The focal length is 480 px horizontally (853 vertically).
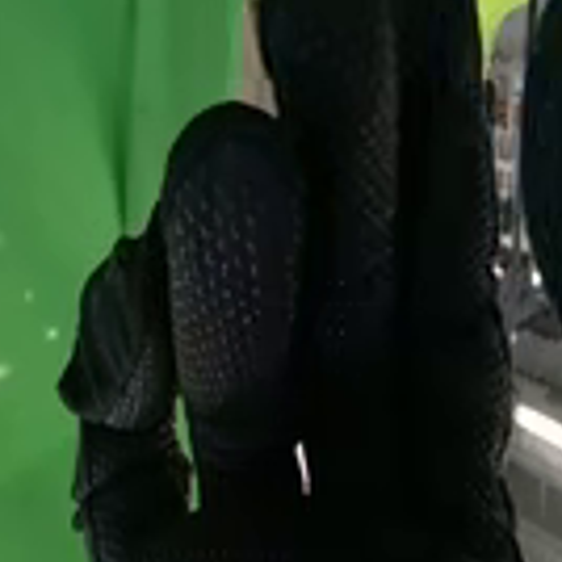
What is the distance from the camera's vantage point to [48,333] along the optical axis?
1.212 metres

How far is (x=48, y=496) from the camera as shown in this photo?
1268 millimetres

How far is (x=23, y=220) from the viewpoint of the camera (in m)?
1.138

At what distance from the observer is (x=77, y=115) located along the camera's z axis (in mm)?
1179

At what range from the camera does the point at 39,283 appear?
1182mm

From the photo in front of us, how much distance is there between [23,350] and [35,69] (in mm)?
384

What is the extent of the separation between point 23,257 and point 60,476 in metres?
0.351

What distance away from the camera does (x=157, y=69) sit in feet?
4.172

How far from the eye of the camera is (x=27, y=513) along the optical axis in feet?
4.076

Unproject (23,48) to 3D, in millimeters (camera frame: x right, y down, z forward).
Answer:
(-582, -296, 1085)

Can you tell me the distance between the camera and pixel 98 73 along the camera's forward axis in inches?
47.21

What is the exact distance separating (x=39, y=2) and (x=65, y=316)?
432 mm

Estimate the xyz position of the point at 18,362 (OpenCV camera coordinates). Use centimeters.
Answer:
(-64.1, 11.3, 118.0)

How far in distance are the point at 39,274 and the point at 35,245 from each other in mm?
43

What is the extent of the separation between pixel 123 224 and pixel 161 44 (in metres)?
0.290

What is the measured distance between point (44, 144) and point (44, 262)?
16.2 cm

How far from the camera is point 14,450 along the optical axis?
1.201 metres

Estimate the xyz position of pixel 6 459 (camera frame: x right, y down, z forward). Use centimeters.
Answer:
(-67.9, 24.8, 119.2)
